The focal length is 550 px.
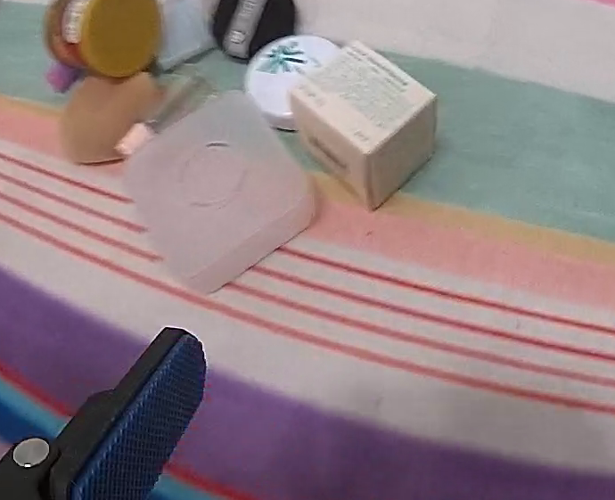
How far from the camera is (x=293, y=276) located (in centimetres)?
25.8

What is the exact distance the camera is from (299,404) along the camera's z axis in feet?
0.778

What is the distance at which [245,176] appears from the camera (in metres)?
0.253

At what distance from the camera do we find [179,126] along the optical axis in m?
0.272

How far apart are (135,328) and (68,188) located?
0.324 feet

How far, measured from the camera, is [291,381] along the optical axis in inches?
9.49

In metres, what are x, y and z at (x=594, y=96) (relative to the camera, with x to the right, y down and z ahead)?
(0.155, -0.082, 0.260)

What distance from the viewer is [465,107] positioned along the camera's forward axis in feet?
0.894

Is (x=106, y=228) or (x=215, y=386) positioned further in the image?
(x=106, y=228)

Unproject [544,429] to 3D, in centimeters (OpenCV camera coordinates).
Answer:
(9.7, 8.0, 21.1)

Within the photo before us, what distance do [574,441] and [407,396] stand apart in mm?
75

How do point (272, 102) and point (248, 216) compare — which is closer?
point (248, 216)

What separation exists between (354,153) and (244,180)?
0.057 m

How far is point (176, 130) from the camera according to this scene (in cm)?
27.1

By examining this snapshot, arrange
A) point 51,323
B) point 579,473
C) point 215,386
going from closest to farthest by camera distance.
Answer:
1. point 579,473
2. point 215,386
3. point 51,323

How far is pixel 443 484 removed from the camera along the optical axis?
0.696ft

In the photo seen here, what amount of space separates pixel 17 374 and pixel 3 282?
0.183 ft

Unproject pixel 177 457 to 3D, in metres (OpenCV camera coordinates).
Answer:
(-0.063, 0.096, 0.238)

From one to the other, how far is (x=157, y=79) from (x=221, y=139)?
3.57 inches

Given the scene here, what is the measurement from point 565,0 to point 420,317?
218 millimetres

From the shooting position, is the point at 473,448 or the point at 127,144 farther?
the point at 127,144

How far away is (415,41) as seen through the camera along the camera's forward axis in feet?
0.963

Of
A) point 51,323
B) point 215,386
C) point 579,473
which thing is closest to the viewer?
point 579,473
